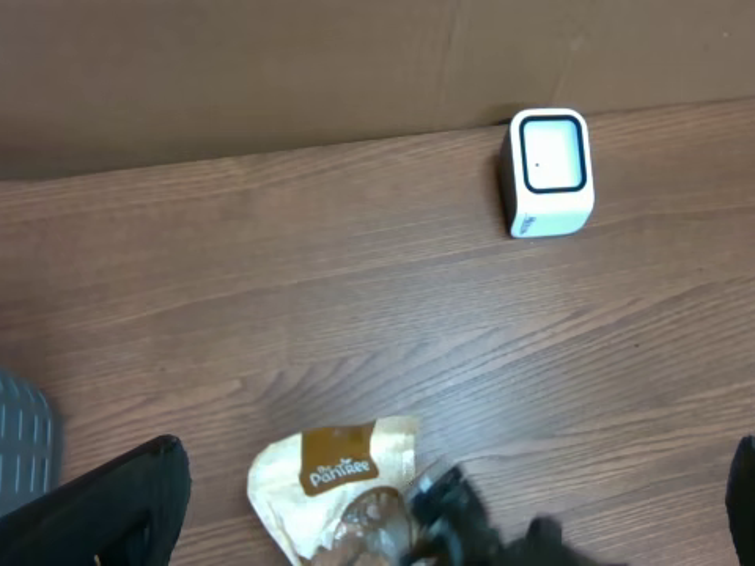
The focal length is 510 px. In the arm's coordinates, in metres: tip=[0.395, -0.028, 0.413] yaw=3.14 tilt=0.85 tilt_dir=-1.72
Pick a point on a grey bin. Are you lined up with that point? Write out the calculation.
Grey bin: at (2, 423)
Where the gripper would land if lowered vertically: (375, 484)
Offset right in the picture ≈ -0.270 m
Offset up in the picture ≈ 0.036 m
Picture right, in the arm's axes = (cos(yaw), sin(yaw)) = (cos(3.14), sin(3.14)) = (-1.000, 0.002)
Picture up, in the arm's axes = (-sin(yaw), cos(yaw)) = (-0.002, -1.000)
Move = offset right · picture right + offset up · picture up = -0.270 · (-1.000, 0.002) + 0.036 · (-0.002, -1.000) = (0.270, -0.037) m
Goal = tip + move = (0.395, -0.028) + (0.270, -0.037) = (0.665, -0.065) m
Length of the move = √(0.270² + (-0.037)²) = 0.273 m
Lined up (within 0.02 m)? 0.273 ≥ 0.02, so no
